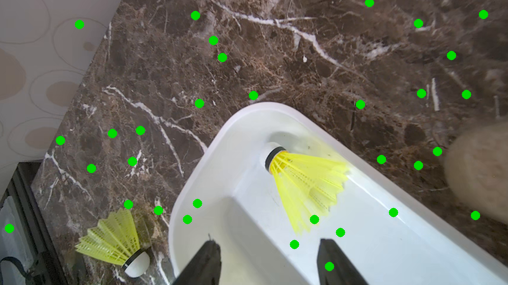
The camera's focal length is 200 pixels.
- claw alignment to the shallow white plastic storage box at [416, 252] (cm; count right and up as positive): (11.7, -5.9)
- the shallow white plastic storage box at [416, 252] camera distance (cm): 15.8
